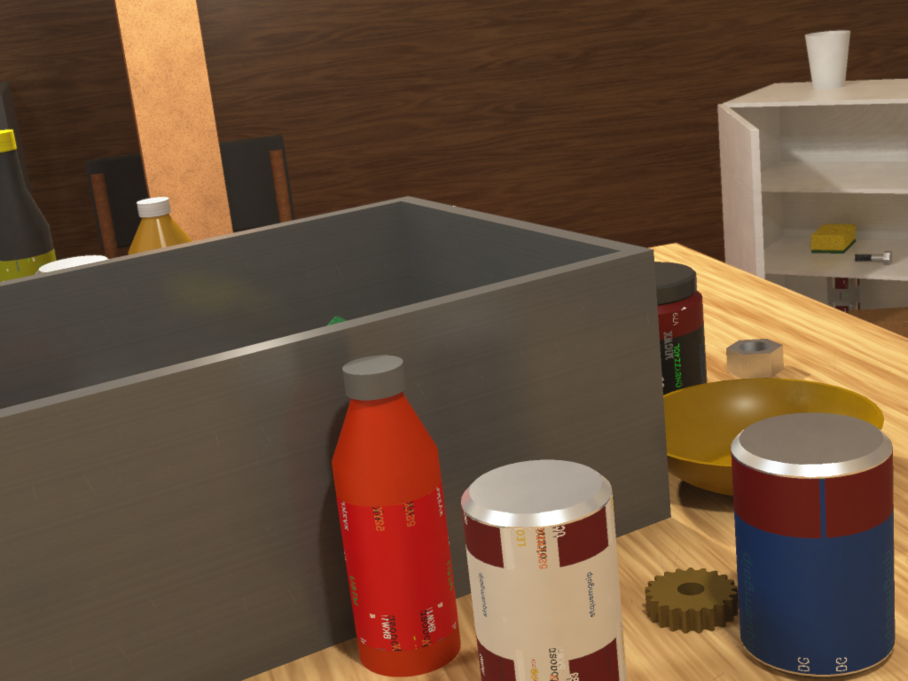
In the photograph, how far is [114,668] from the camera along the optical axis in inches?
25.03

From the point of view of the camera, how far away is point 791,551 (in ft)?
1.962

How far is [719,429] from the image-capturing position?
0.900 meters

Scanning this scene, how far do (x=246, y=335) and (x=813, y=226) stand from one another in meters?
2.112

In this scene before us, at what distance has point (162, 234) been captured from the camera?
1.225 m

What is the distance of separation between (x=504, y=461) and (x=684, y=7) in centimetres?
351.4

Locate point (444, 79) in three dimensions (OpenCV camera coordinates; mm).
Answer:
(-28, -788, 3927)

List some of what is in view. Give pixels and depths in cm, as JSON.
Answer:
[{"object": "nut", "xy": [755, 358], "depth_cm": 102.2}, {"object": "can", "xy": [815, 544], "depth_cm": 59.3}]

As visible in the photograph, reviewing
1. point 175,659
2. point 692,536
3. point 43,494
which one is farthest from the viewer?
point 692,536

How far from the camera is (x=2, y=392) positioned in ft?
2.843

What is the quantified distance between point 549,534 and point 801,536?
0.132 meters

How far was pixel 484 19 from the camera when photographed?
3901 mm

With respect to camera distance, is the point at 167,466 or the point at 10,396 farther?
the point at 10,396

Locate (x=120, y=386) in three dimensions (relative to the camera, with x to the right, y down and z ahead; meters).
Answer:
(-0.157, 0.021, 0.610)

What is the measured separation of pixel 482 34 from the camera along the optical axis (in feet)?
12.834

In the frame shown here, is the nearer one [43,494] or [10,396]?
[43,494]

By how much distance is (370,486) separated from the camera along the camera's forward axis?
2.067 feet

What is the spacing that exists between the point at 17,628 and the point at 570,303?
335mm
